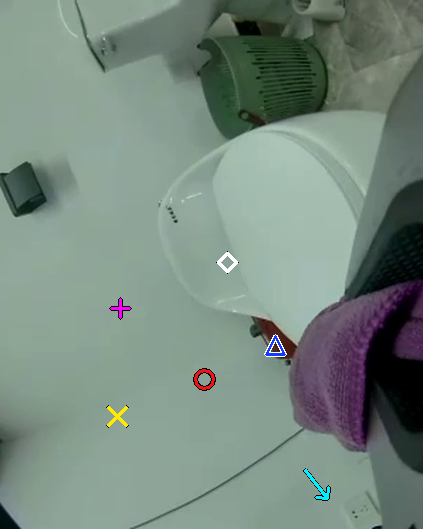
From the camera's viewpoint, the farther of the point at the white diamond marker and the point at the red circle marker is the point at the red circle marker.
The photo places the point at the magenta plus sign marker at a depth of 38 in.
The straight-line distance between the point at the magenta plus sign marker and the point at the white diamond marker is 25 in.
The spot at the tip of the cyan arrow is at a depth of 13 in.
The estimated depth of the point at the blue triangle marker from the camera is 29 in.
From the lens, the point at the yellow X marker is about 38 in away.
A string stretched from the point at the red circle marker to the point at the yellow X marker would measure 22 in.
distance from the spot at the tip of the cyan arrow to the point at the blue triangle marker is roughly 22 in
